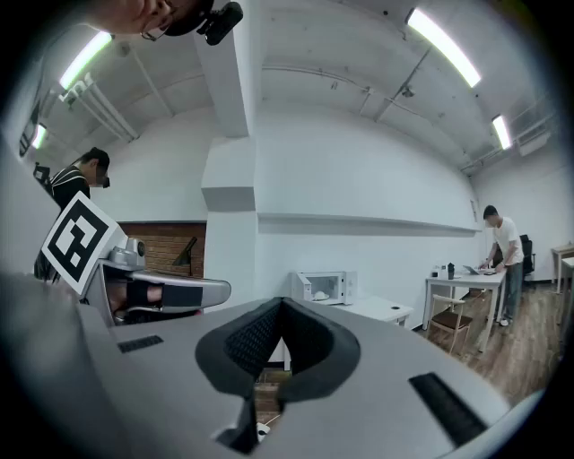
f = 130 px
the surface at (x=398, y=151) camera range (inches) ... 56.0
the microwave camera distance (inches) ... 42.7
